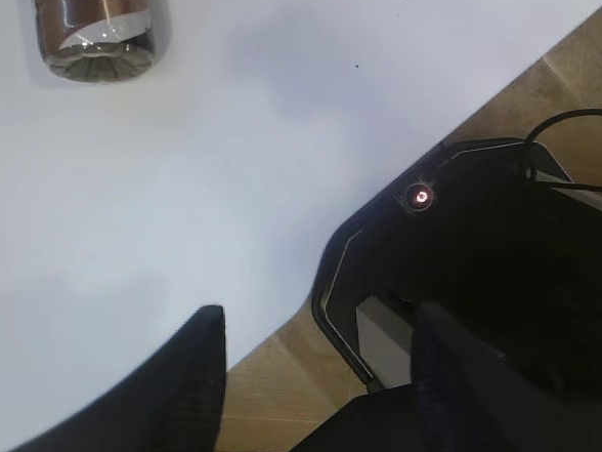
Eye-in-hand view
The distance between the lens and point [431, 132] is 0.320 metres.
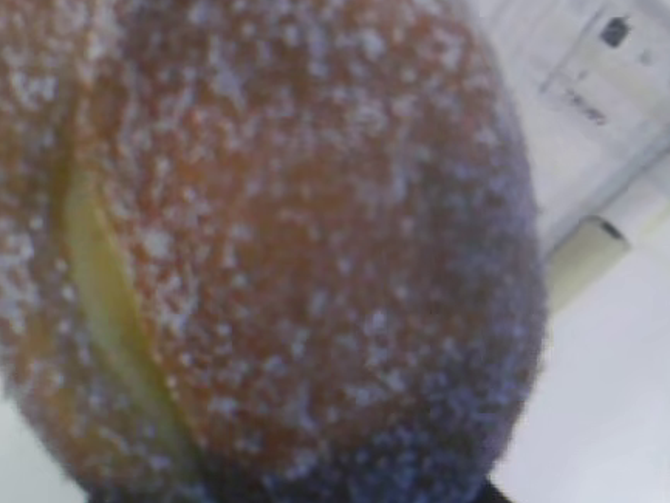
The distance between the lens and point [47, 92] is 0.070 metres.
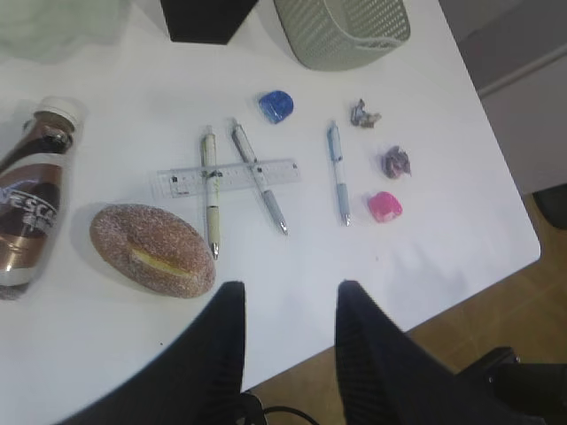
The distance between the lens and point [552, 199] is 2.238 metres.
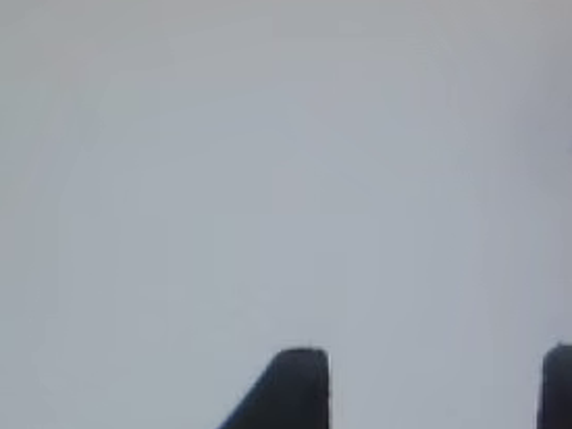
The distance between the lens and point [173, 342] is 0.387 metres.
